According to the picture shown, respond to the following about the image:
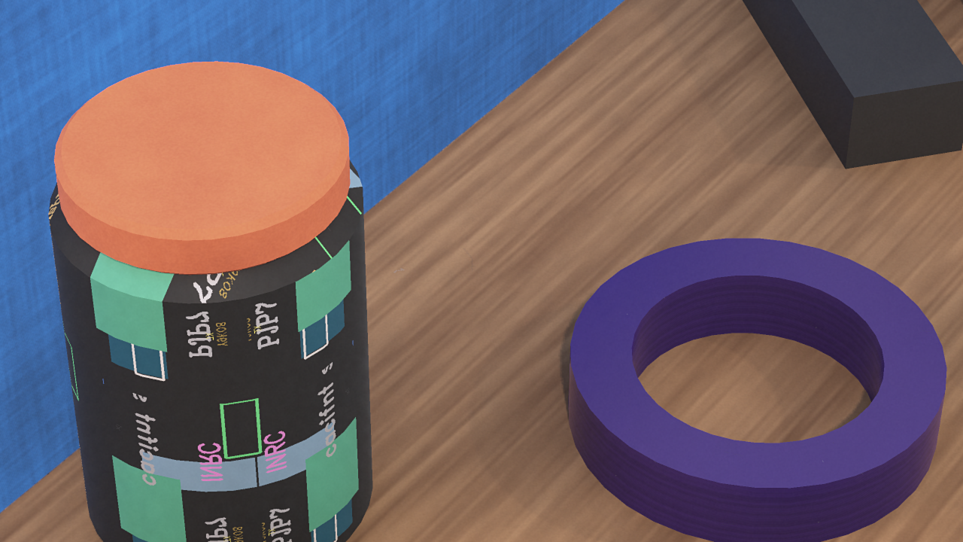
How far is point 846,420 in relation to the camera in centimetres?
77.8

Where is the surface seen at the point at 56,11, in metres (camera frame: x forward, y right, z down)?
(0.966, -0.162, -0.099)

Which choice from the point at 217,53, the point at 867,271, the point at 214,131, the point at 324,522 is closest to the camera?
the point at 214,131

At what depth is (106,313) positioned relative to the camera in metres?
0.66

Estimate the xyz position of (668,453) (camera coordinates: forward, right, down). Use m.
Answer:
(0.731, 0.054, 0.053)

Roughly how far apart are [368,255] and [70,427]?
0.29m

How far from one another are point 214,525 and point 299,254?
8.9 centimetres

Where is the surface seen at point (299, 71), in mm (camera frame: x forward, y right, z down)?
(1122, -81, -88)

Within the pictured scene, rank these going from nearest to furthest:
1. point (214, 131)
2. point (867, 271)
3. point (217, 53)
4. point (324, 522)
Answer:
point (214, 131)
point (324, 522)
point (867, 271)
point (217, 53)

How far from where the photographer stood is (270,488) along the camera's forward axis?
27.30 inches

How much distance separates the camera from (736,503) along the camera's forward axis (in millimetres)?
726

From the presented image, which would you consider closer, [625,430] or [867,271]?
[625,430]

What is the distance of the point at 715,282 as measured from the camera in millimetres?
793

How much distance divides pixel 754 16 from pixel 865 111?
0.10 m

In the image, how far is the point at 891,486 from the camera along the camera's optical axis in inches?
29.09

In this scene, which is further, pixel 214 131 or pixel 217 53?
pixel 217 53

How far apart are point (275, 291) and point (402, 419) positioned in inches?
5.33

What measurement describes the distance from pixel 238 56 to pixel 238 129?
16.29 inches

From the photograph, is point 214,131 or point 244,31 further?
point 244,31

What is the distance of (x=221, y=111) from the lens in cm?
67.7

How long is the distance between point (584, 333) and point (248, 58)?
35.8cm

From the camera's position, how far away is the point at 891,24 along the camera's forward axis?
88.9cm

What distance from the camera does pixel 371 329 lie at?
80.9 centimetres
